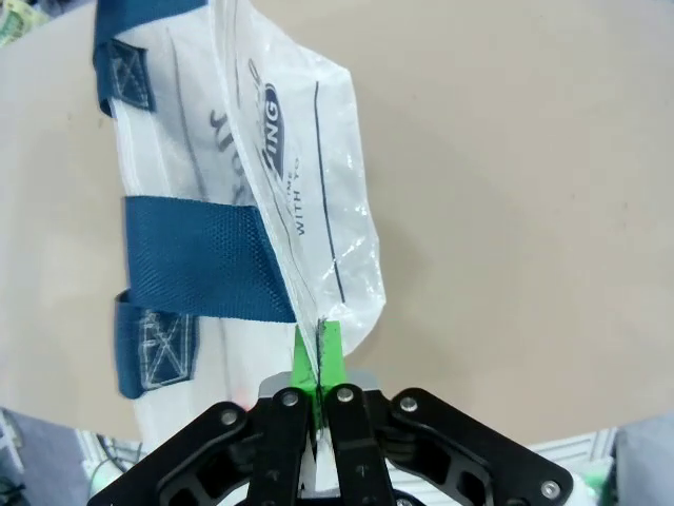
How far is the spot at (553,402) from me, looking through this camera?
[a] 3.7 cm
[b] 17.6 cm
[c] 8.0 cm
[d] 38.6 cm
[d] 38.6 cm

Of the two, the spot at (570,397) and the spot at (93,431), which is closest to the camera?
[a] the spot at (93,431)
[b] the spot at (570,397)
[b] the spot at (570,397)

Estimate the camera's range to the spot at (313,44).
[a] 53.4 cm
[b] 36.3 cm
[c] 78.7 cm
[d] 24.6 cm
[b] 36.3 cm

how far is it the spot at (313,44) to the spot at (51,112)
[a] 19.2 cm
[b] 4.8 cm
[c] 9.6 cm
[d] 38.6 cm
[d] 38.6 cm

Camera-to-spot at (531,424) range?
[a] 39.1 cm
[b] 63.1 cm
[a] 39.1 cm

